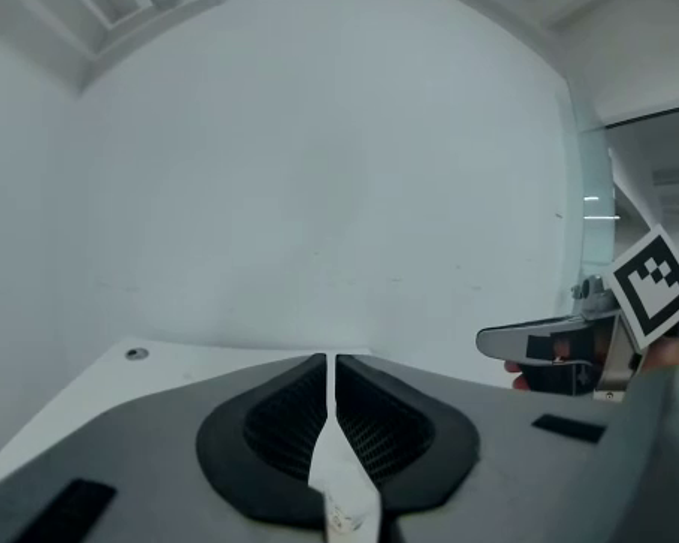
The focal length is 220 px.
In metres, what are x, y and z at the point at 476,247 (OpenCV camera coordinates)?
(0.549, -0.086, 0.829)

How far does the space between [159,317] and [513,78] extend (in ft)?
6.28

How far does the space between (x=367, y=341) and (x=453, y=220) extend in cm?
54.5

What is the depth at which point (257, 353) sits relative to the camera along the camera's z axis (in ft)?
2.11

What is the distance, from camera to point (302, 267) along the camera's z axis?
68.5 centimetres

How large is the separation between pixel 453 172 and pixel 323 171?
50.0 cm

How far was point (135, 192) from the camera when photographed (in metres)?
0.52

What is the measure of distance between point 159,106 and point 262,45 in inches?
15.94

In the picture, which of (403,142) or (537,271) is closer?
(403,142)

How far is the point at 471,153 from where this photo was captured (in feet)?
2.50

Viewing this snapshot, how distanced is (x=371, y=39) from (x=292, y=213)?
74.6 centimetres

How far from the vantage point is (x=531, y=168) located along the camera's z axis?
86.0cm

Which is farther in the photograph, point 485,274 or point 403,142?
point 485,274

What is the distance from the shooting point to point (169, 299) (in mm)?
604

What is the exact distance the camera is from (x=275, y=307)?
0.69 m

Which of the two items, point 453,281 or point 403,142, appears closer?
point 403,142

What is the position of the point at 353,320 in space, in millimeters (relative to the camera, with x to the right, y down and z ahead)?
(48, 166, 753)

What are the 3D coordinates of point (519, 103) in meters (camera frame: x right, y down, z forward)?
(0.948, -0.829, 0.796)

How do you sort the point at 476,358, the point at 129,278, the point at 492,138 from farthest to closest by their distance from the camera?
the point at 476,358 > the point at 492,138 > the point at 129,278

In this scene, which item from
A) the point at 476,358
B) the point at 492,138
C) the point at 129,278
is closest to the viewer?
the point at 129,278

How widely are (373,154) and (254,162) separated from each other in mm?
378

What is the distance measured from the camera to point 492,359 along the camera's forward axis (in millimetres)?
967

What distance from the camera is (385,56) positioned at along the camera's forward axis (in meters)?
0.61
